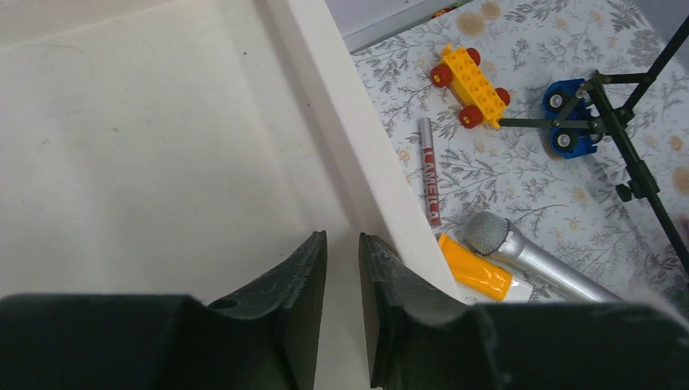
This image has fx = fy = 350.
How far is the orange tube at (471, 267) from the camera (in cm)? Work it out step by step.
True span ≈ 3.5 cm
Edges: (462, 283), (478, 256)
Span in pixels = √((478 - 462)² + (283 - 256)²) = 31 px
Distance = focal length × true span / span in pixels = 350 × 3.5 / 31 = 39.5 cm
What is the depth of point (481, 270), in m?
0.390
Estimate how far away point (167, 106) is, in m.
0.160
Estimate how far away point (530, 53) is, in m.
0.476
